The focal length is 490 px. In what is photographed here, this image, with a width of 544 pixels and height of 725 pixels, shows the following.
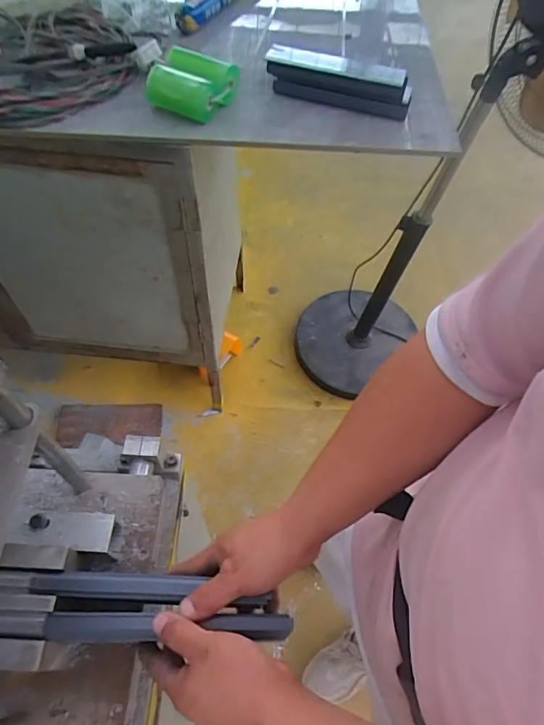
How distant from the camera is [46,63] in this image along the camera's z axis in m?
0.764

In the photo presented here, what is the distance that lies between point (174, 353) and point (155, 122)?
610 mm

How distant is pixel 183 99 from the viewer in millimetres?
741

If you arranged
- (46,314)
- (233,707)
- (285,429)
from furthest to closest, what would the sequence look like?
(285,429) > (46,314) > (233,707)

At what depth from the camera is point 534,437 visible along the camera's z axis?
281 millimetres

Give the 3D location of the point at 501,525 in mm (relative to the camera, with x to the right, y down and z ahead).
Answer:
(137, 97, 293)

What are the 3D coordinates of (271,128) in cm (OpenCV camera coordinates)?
(-0.1, -38.6, 80.8)

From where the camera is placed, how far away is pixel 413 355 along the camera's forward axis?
15.56 inches

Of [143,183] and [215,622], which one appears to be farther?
[143,183]

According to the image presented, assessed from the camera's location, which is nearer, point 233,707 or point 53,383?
point 233,707

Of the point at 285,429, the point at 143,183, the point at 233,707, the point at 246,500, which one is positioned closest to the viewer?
the point at 233,707

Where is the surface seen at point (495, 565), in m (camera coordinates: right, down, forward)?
(0.133, 0.120, 0.290)

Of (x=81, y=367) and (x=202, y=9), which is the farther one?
(x=81, y=367)

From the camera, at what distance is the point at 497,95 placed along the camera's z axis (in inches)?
35.99

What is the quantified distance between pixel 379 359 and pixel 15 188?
1.142 m

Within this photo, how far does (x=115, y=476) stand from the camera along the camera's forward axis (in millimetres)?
578

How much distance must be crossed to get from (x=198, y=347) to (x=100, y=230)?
41.1 cm

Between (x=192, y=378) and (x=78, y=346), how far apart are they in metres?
0.421

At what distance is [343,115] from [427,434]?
58.7 centimetres

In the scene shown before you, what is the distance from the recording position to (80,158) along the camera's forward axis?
75.8 cm

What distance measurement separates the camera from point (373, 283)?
5.405 feet

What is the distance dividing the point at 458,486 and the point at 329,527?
127 millimetres

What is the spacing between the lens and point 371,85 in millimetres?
770
